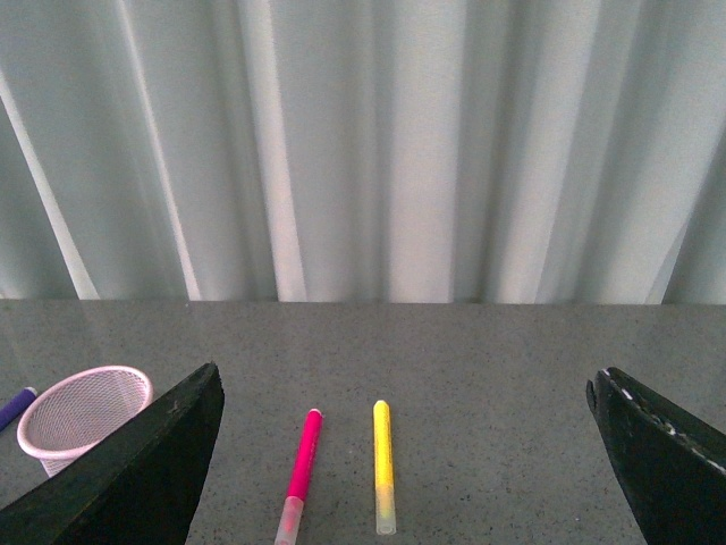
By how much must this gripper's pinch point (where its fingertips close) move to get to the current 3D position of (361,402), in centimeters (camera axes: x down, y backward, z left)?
(10.9, -37.8, 1.0)

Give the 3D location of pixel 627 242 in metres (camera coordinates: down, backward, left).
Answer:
(-0.048, -0.611, -0.361)

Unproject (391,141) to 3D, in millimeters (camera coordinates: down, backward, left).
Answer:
(-167, -552, -35)

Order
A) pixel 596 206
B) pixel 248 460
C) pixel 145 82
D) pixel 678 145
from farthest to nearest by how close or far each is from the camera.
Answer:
pixel 596 206, pixel 678 145, pixel 145 82, pixel 248 460

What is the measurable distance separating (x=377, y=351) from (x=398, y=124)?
0.275 meters

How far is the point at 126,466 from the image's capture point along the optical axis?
67 millimetres

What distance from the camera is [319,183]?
56.9cm

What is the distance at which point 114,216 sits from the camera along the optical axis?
2.056ft

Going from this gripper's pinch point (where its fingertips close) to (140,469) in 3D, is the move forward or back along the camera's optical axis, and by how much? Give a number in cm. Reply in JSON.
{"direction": "back", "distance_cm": 3.0}

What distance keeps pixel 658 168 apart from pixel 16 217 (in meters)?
0.852

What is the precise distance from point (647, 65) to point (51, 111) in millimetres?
697

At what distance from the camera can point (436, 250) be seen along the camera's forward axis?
0.618 metres

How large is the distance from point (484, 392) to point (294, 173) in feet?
1.107

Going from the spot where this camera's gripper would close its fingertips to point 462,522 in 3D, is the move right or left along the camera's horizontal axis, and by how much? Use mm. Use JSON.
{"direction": "right", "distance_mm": 72}

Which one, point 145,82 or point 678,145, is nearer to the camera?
point 145,82

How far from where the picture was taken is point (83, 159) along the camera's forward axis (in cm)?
57.3

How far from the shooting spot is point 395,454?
418 mm

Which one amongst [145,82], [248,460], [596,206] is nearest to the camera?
[248,460]

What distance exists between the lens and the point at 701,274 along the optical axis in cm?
63.7

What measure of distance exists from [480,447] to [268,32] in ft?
1.542

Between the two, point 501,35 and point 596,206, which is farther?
point 596,206

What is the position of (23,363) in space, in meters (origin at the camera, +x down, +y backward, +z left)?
(0.105, -0.546, 0.415)

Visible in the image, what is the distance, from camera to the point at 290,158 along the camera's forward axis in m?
0.541

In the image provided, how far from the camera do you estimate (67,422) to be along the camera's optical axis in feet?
1.188

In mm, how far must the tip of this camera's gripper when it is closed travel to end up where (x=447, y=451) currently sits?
358

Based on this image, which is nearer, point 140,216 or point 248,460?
point 248,460

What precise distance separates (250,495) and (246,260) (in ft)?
1.172
